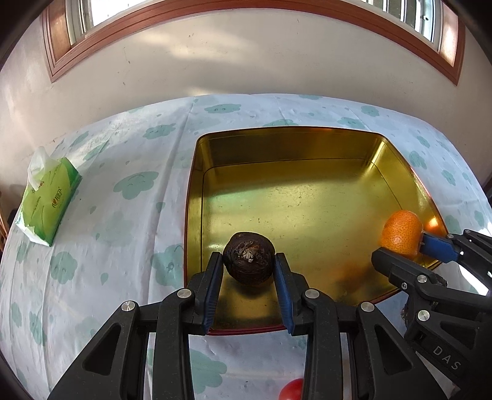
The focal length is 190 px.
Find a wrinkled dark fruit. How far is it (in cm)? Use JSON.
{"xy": [249, 261], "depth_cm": 10.9}
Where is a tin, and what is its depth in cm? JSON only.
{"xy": [308, 197], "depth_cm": 19.3}
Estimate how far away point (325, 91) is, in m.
0.45
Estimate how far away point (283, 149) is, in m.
0.21
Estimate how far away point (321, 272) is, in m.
0.15
